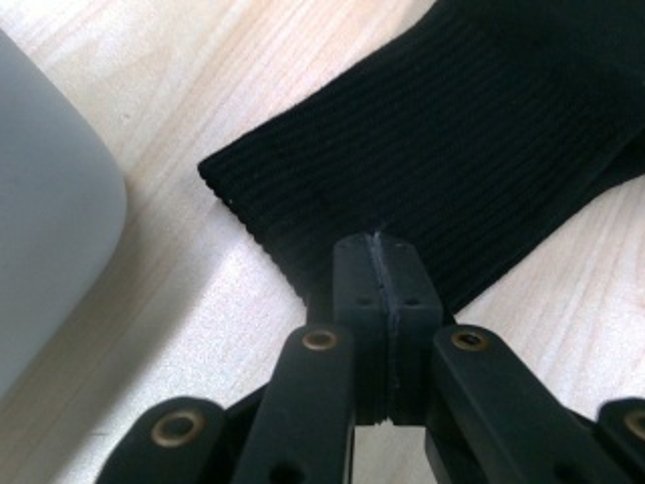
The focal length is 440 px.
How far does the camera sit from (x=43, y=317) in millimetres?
107

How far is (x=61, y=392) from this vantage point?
120mm

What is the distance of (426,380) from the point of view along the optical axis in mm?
76

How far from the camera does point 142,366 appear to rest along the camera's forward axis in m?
0.122

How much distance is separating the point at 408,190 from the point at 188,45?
91 mm

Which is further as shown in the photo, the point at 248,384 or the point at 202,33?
the point at 202,33

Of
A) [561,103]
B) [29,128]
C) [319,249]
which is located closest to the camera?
[29,128]

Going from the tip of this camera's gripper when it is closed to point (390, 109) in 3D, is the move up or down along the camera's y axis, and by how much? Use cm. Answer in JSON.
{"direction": "up", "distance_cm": 4.4}

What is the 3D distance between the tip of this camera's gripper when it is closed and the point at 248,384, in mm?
45

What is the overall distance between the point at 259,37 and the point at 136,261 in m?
0.083

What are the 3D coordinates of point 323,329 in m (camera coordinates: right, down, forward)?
(0.000, 0.015, 0.074)

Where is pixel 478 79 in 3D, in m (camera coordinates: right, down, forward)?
(0.046, -0.048, 0.127)

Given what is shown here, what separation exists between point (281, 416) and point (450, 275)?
6.2 cm

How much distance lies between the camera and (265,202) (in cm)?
10.5

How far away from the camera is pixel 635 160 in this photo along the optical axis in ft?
0.435

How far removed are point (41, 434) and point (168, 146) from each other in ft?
0.288

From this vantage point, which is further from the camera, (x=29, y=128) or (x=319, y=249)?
(x=319, y=249)

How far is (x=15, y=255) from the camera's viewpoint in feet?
0.285

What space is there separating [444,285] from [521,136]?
5.1 cm

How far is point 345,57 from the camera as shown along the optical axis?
0.145 m

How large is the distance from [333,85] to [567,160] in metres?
0.068

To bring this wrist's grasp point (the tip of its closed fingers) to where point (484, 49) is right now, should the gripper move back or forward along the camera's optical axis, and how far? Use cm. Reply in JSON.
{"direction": "forward", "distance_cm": 1.9}

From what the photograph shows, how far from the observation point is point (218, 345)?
0.123m

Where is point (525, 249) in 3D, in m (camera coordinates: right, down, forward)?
(0.059, 0.002, 0.127)

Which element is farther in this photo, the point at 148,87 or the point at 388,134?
the point at 148,87

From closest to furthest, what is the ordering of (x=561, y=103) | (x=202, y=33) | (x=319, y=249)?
(x=319, y=249), (x=561, y=103), (x=202, y=33)

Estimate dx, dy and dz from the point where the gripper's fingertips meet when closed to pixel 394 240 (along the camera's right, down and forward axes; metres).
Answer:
(0.005, -0.008, -0.015)
